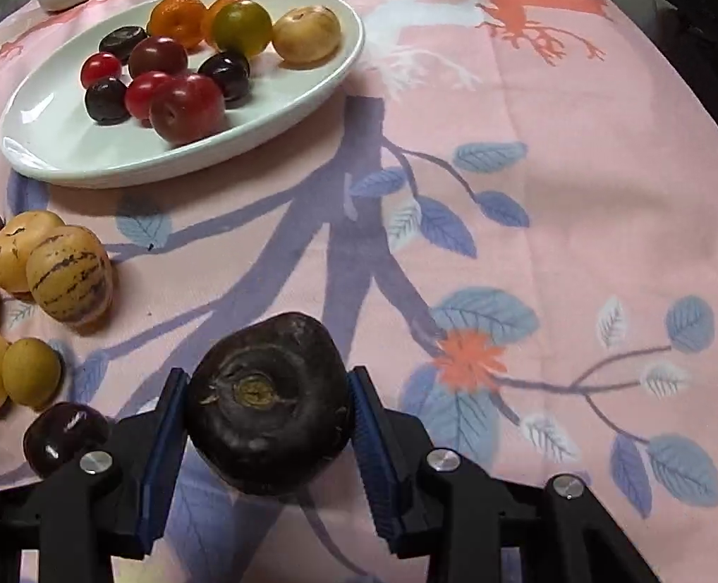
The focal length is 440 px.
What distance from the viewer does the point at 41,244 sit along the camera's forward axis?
137mm

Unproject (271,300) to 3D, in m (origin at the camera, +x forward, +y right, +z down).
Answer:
(0.169, -0.034, 0.004)

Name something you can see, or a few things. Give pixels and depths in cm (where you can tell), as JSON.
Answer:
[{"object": "white oval plate", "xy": [45, 141], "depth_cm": 21.8}, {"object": "dark brown water chestnut", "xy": [269, 402]}]

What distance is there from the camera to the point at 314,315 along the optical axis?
16.6 centimetres

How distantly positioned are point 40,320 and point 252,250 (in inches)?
4.16

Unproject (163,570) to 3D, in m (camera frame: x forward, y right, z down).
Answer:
(0.110, -0.058, 0.094)

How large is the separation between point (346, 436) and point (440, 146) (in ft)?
0.52

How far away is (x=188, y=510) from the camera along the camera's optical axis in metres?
0.12

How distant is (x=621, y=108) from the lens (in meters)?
0.23

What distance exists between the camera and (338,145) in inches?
8.56

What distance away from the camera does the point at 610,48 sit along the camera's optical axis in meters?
0.28

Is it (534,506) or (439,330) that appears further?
(439,330)

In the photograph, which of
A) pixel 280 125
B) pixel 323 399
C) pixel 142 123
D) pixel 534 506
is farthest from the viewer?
pixel 142 123

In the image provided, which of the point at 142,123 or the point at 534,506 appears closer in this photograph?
the point at 534,506

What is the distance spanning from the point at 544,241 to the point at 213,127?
0.17 m

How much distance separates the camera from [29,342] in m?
0.13

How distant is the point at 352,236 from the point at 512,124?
123 mm

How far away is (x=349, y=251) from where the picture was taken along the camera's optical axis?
7.15 inches
